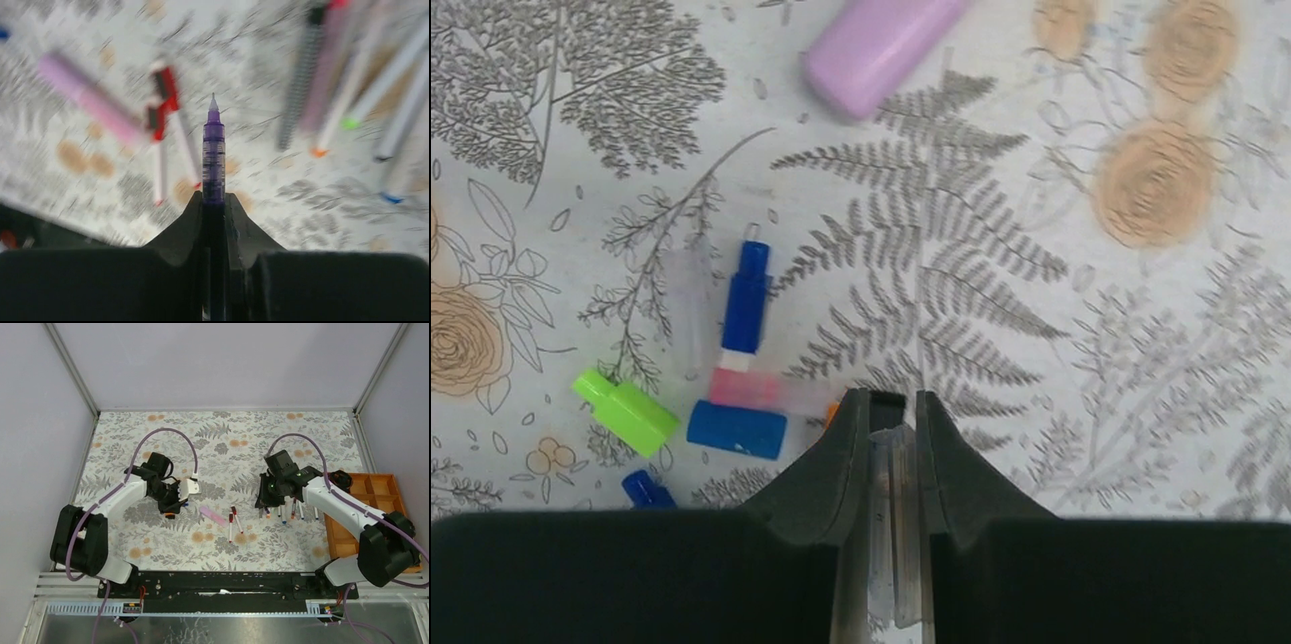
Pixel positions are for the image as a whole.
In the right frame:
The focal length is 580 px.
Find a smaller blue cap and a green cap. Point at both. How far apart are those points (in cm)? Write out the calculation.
Smaller blue cap: at (645, 489), depth: about 20.1 cm
Green cap: at (624, 413), depth: about 18.8 cm
Offset in the image plane: about 2.8 cm
Depth offset = 20.1 - 18.8 = 1.3 cm
Total distance = sqrt(offset in the image plane^2 + depth offset^2) = sqrt(2.8^2 + 1.3^2) = 3.1 cm
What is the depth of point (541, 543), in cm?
3.3
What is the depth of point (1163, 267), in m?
0.193
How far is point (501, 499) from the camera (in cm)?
20.9
